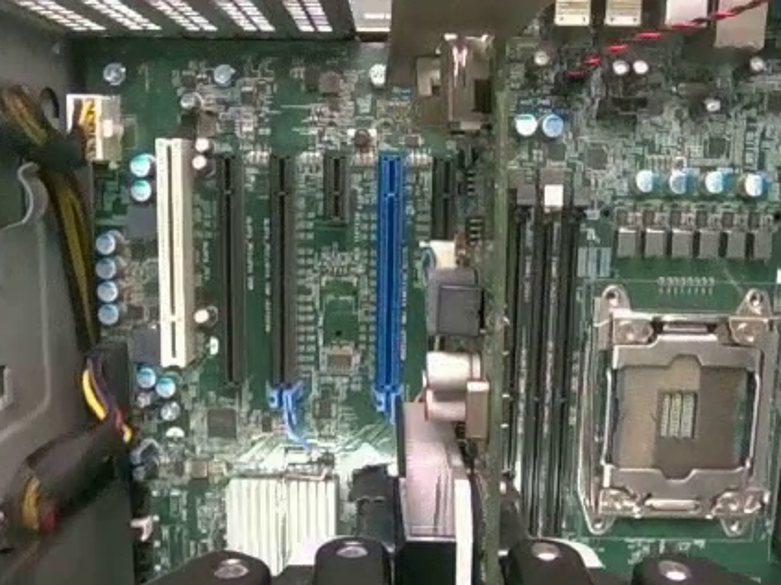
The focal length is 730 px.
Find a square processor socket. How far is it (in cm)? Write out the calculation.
Location: (680, 382)
Opposite edges: (674, 516), (682, 313)
Apparent span = sqrt((682 - 674)**2 + (516 - 313)**2) = 203 px
Physical span ~ 8.4 cm
Distance from the camera = focal length * physical span / apparent span = 730 * 8.4 / 203 = 30.2 cm
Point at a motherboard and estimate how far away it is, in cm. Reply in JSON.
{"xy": [660, 202], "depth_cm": 27.9}
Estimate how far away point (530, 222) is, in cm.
27.6
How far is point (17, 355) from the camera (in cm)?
24.4
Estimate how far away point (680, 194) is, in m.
0.279
